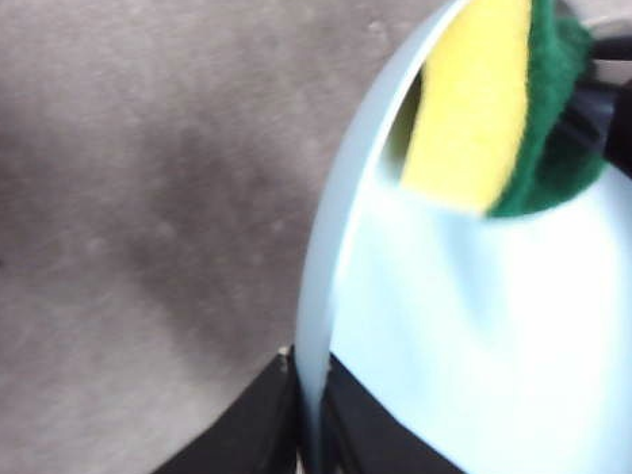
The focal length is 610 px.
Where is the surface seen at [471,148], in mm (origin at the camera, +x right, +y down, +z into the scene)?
(39, -22, 154)

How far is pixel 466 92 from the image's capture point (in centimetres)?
14.9

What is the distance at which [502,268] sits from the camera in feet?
0.62

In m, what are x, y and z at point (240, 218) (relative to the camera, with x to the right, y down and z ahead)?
(-0.034, -0.008, 0.273)

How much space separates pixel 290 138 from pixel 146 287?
0.333 feet

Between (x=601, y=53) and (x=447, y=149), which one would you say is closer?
(x=447, y=149)

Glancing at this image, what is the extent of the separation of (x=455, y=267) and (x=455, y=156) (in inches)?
1.40

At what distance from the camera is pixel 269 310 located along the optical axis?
269mm

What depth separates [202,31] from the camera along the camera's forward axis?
0.29 m

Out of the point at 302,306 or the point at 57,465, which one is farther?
the point at 57,465

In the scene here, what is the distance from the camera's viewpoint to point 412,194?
160mm

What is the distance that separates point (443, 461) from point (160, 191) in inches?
7.80

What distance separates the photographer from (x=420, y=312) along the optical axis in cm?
16.5

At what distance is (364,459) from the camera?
8.4cm

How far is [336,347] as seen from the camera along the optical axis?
141mm

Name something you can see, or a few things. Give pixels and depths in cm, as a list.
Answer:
- plate (498,379): 18.8 cm

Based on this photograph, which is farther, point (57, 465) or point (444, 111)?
point (57, 465)

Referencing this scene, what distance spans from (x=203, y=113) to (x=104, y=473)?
6.11 inches
